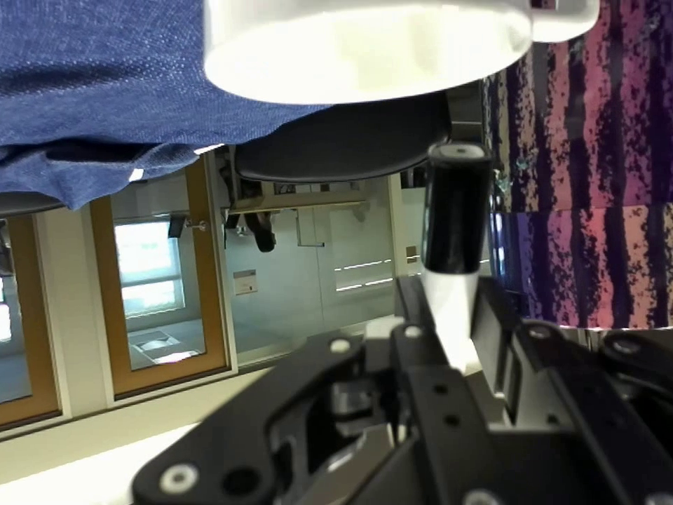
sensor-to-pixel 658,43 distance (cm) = 21.5
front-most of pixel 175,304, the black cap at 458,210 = black cap at 458,210
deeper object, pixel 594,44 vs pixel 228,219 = pixel 228,219
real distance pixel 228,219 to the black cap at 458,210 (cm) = 478.8
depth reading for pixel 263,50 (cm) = 13.1
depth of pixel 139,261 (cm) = 436.8
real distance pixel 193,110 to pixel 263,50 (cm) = 52.1
